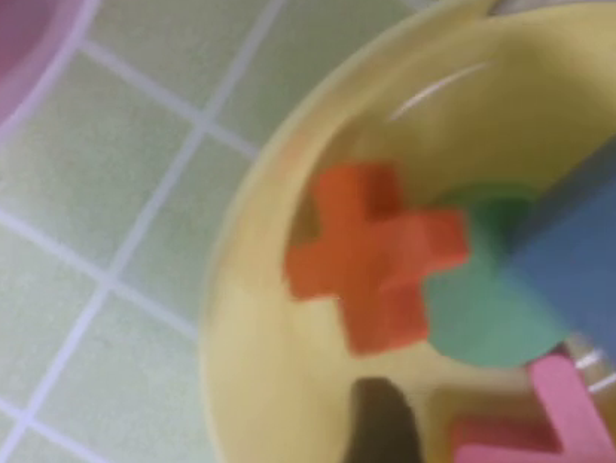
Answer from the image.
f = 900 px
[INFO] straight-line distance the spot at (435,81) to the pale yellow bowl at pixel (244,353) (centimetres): 6.1
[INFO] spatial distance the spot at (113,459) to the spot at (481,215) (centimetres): 10.3
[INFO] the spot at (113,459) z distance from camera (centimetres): 20.6
